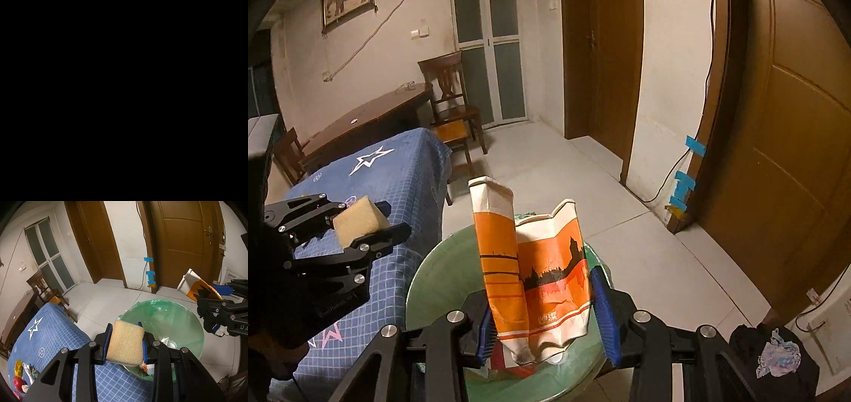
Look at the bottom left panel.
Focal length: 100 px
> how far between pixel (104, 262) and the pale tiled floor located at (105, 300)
82.0 cm.
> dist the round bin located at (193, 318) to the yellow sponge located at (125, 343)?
24.1 cm.
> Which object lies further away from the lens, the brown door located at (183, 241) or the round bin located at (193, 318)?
The brown door.
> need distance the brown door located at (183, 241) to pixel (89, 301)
175.3 cm.
